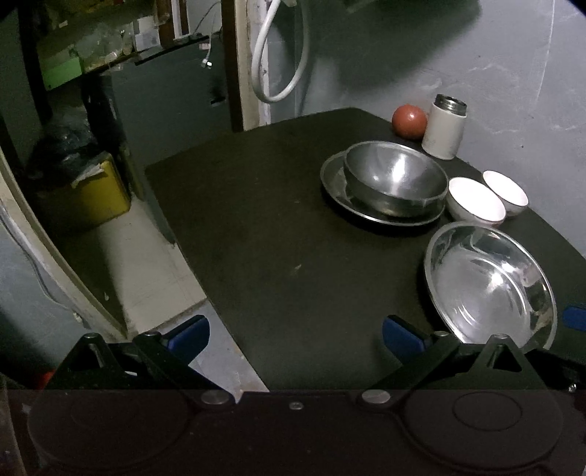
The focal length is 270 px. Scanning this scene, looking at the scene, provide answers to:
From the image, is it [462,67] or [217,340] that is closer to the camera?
[462,67]

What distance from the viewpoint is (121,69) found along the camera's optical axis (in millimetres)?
618

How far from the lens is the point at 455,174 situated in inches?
15.03

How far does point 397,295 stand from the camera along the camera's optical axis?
230 mm

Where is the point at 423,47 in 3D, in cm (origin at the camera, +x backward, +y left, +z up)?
(-35.9, -23.1, 37.4)

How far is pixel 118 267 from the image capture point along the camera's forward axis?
1151 mm

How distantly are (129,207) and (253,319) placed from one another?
1.608 meters

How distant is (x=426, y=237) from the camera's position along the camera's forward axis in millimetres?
280

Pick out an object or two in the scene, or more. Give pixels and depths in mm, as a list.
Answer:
- bowl (395, 176): 314 mm
- shiny plate (490, 285): 232 mm
- yellow bin (99, 194): 1209 mm

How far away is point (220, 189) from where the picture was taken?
0.330m

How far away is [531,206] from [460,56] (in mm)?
284

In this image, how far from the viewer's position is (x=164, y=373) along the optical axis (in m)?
0.069

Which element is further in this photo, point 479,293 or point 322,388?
point 479,293

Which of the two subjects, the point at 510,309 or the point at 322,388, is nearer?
the point at 322,388

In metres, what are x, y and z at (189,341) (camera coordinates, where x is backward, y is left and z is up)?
(-0.117, 0.051, -0.042)

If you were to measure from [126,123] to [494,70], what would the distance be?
41.64 inches

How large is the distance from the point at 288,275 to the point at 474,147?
1.358 ft

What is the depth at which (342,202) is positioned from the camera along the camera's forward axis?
0.279m
